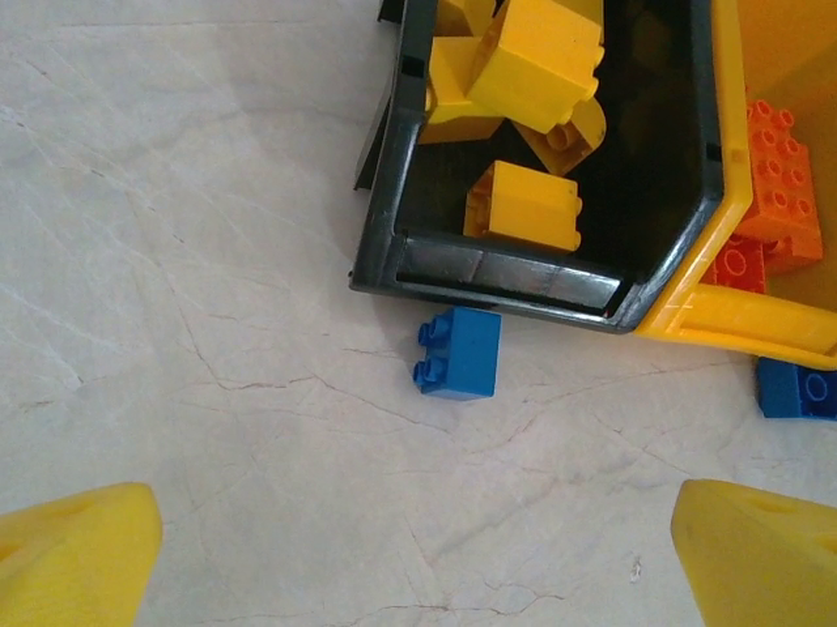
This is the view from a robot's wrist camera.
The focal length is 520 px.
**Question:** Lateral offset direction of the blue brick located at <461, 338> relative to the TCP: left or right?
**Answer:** Right

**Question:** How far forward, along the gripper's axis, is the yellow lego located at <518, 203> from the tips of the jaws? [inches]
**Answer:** Around 5.4 in

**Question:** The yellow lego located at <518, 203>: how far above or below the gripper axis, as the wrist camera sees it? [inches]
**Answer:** 0.9 in up

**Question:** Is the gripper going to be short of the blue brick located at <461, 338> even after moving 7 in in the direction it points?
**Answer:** No

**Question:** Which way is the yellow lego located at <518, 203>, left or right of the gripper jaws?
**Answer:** Right

